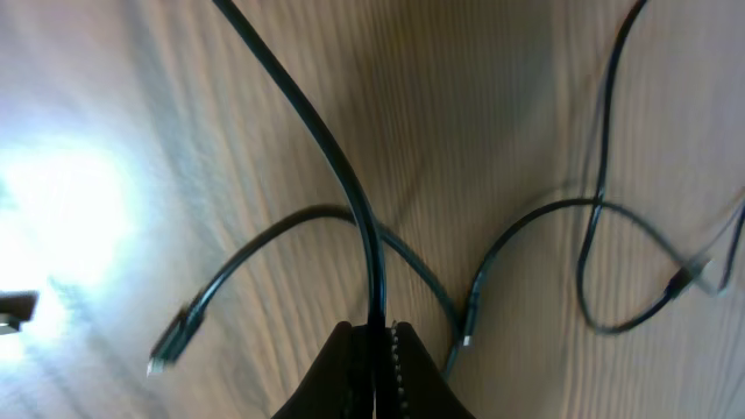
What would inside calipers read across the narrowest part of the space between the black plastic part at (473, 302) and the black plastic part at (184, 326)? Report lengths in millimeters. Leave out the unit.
144
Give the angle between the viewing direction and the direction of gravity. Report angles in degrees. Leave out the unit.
26
